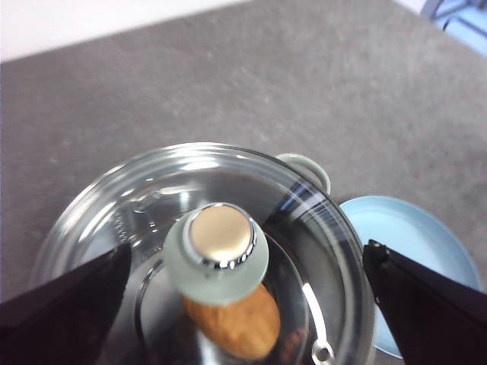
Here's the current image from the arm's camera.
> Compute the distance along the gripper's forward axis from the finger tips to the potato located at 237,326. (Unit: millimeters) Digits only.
98
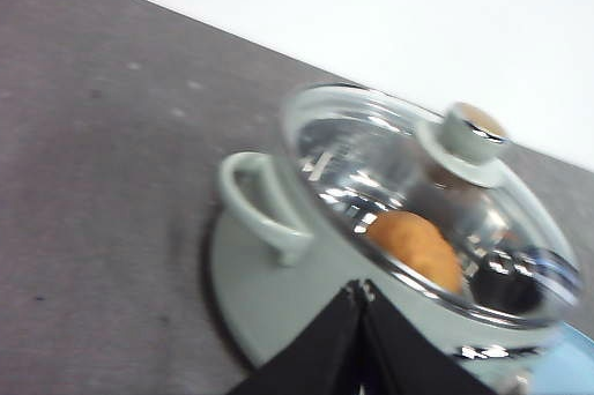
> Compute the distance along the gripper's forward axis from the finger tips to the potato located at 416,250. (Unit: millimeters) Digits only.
201
